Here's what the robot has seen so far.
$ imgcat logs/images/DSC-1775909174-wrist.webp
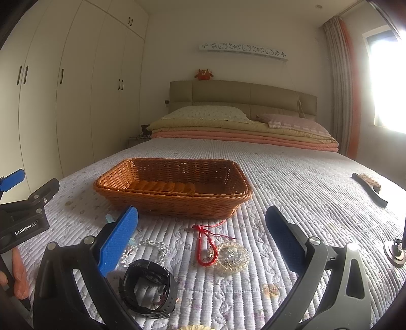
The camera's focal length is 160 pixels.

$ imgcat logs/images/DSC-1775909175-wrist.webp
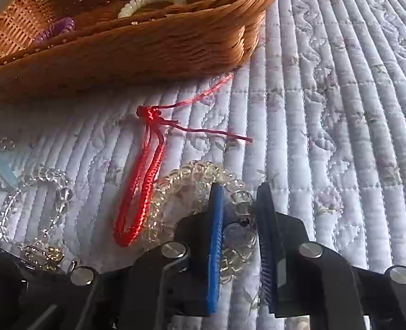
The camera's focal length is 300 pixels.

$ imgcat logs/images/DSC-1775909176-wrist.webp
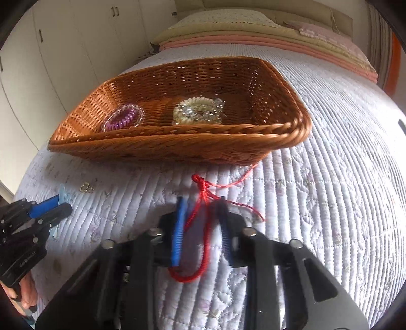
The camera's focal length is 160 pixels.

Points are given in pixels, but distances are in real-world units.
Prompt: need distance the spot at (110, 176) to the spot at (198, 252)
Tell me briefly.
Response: Straight line: 13 centimetres.

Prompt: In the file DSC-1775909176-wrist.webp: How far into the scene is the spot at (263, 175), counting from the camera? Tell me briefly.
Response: Around 14 centimetres.

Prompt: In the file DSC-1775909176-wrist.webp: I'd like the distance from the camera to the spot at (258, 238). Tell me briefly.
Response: The camera is 7 centimetres from the spot at (258, 238).

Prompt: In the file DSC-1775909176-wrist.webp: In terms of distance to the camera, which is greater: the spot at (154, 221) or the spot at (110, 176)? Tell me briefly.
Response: My answer is the spot at (110, 176).

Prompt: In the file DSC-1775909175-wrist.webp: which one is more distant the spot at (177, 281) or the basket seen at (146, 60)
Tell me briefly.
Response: The farther one is the basket seen at (146, 60).

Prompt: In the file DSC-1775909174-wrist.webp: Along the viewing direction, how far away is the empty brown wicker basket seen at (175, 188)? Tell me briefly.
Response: 36 centimetres, roughly.

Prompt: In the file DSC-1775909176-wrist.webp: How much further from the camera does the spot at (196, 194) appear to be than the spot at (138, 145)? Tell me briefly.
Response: That's about 4 centimetres.

